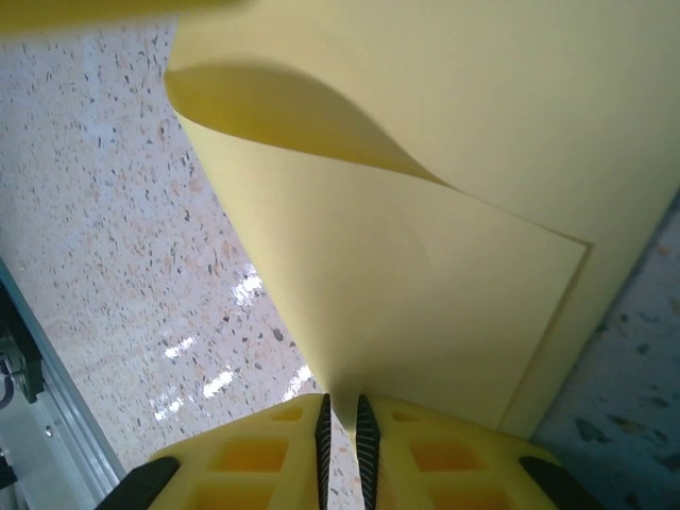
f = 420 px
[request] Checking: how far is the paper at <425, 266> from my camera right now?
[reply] 7.1 cm.
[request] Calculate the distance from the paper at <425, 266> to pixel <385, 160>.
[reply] 1.9 cm.
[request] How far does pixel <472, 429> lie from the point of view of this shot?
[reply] 7.1 cm.
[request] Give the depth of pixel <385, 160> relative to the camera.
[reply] 7.2 cm.
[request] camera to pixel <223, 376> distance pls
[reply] 13.3 cm.
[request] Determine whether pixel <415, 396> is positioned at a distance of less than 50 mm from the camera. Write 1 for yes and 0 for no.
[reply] 0
